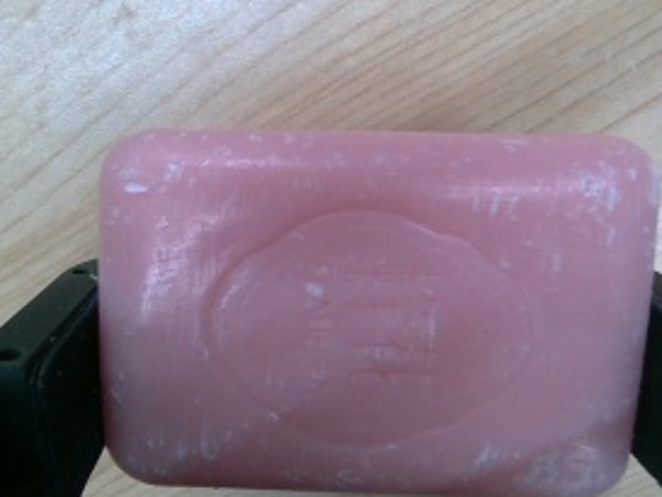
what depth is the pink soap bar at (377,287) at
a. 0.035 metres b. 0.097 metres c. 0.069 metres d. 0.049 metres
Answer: c
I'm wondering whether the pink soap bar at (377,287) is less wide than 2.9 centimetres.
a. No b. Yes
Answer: a
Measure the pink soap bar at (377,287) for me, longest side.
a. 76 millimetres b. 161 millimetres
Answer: a
